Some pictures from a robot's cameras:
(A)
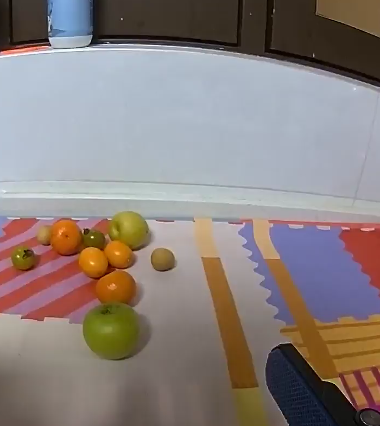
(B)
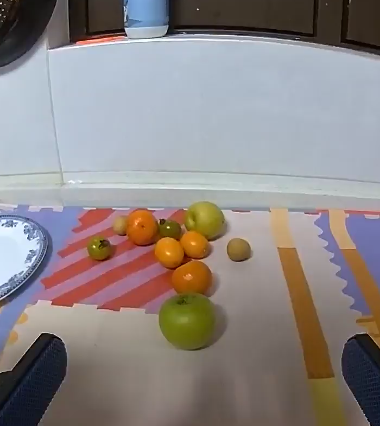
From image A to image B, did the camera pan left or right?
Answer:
left
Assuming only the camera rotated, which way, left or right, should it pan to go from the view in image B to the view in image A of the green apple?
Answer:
right
